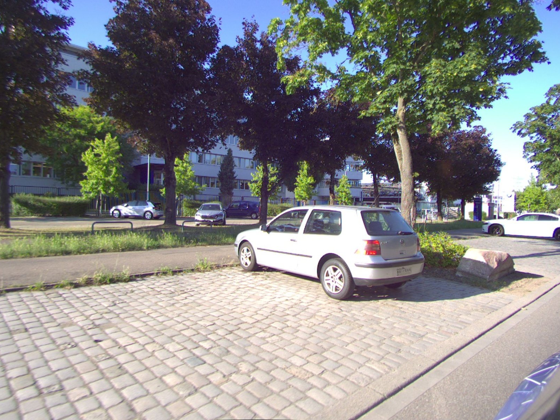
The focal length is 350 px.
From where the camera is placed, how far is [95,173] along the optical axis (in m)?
27.9

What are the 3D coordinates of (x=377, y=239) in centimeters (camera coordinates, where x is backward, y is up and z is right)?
(-534, -43, 146)

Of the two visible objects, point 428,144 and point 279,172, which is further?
point 428,144

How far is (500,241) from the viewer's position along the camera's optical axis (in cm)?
1680

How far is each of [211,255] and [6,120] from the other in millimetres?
9588

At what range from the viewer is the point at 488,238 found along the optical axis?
59.7 feet

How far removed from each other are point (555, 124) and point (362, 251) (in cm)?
3380

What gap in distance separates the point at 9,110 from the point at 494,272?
15567mm

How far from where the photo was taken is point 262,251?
279 inches

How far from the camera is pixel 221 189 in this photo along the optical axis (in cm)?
5327

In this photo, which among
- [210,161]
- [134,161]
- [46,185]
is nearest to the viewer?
[46,185]

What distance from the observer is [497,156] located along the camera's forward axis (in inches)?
1649

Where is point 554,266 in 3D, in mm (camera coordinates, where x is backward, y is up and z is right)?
(-10110, -1483, 7536)

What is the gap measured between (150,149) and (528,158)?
32.3m

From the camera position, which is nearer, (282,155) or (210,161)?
(282,155)

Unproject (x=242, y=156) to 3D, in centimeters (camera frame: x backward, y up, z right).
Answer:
(-5943, 893, -658)

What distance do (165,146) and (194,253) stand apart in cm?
909

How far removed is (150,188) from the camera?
133ft

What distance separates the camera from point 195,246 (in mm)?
9733

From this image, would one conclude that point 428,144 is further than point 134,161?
No

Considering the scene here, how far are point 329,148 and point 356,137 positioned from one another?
191 centimetres

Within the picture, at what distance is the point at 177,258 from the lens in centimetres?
779

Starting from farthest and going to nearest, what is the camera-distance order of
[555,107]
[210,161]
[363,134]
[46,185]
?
[210,161]
[46,185]
[555,107]
[363,134]
